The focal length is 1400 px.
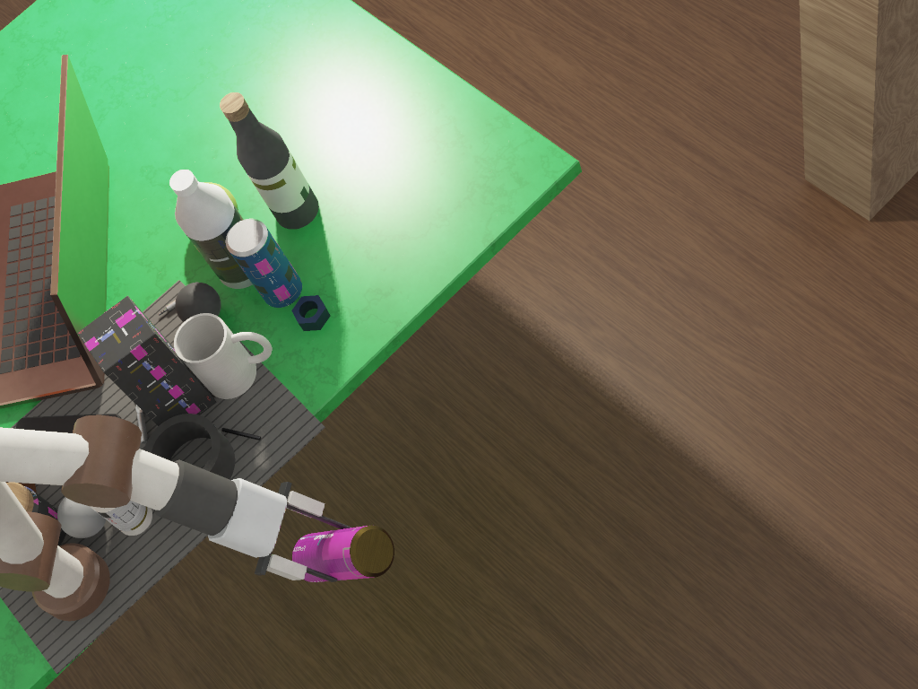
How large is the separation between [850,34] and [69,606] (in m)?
1.421

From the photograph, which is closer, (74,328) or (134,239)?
(74,328)

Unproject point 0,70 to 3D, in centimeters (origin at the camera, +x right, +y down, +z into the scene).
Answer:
(-68.2, -40.7, 207.8)

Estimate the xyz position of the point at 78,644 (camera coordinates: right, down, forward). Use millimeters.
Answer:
(-438, 345, 1608)

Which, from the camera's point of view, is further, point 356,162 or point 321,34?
point 321,34

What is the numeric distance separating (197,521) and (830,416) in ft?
4.458

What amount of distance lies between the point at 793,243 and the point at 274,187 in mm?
1193

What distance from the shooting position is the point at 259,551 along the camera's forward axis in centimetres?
141.5

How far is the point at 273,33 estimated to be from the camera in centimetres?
198.4

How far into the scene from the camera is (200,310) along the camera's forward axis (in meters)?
1.730

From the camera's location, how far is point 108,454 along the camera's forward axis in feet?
4.353

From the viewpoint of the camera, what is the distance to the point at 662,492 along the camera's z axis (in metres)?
2.410

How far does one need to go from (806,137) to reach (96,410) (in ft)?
4.557

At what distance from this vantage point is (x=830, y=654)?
2219 millimetres

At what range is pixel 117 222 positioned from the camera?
1889mm

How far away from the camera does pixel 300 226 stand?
1.811 meters
